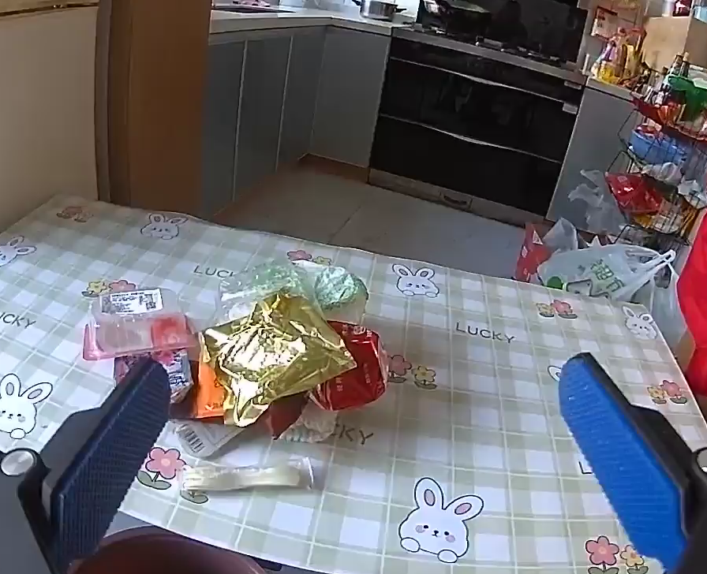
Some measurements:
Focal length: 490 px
Say which is more distant from the camera: the spot at 488,96 or the spot at 656,246.
(A) the spot at 656,246
(B) the spot at 488,96
-> (B) the spot at 488,96
Which has the larger distance to the camera, the spot at 334,507 or the spot at 351,179?
(A) the spot at 351,179
(B) the spot at 334,507
-> (A) the spot at 351,179
What's the camera's distance to the spot at 564,277?
(A) 2.44 metres
(B) 1.43 metres
-> (B) 1.43 metres
I want to know how far the spot at 487,106 is from the camera.
(A) 1.09 metres
(B) 2.02 metres
-> (B) 2.02 metres
What's the depth of the spot at 595,84 in this frame?
(A) 2.98 metres
(B) 1.78 metres
-> (B) 1.78 metres
